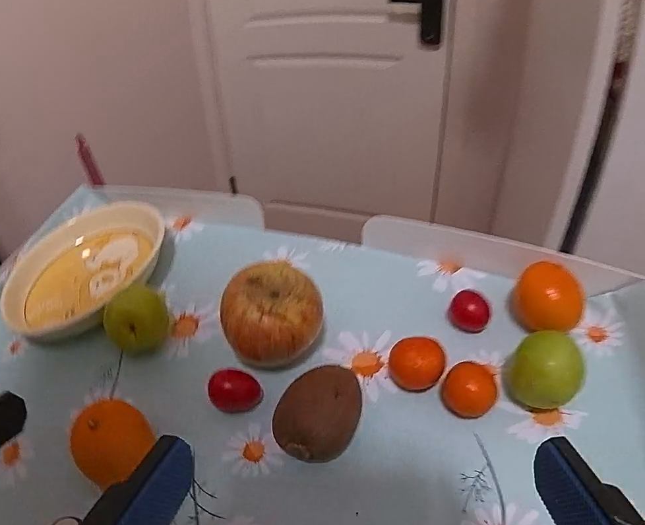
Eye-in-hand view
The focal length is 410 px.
depth from camera for the point at (329, 379)
Estimated at 0.23 m.
At what distance from the camera does the point at (570, 30) appear?
The camera is 0.34 m from the point at (570, 30).
Is the point at (529, 429) further away from the camera than the point at (30, 331)?
No.
I need to know: is the point at (212, 339) over 0.18 m from the camera?
Yes.
I'm trying to figure out if the point at (315, 80) or the point at (632, 257) is closer to the camera. Which?
It looks like the point at (632, 257) is nearer.
how far away is the point at (212, 339) from the point at (570, 30)
Roughly 0.49 m.
